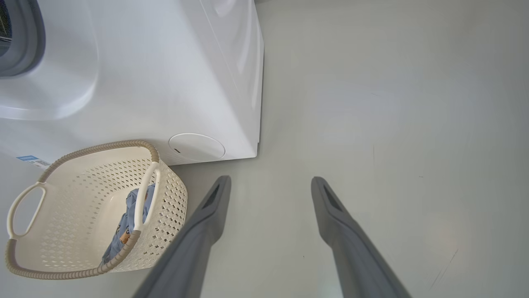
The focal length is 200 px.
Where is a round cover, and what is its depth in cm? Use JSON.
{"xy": [196, 147], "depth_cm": 39.1}
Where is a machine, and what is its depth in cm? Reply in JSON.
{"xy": [165, 83], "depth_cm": 25.6}
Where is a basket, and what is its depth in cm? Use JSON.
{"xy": [96, 150], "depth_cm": 38.3}
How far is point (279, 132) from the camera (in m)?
0.461
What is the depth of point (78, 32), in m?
0.212
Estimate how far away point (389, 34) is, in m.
0.535
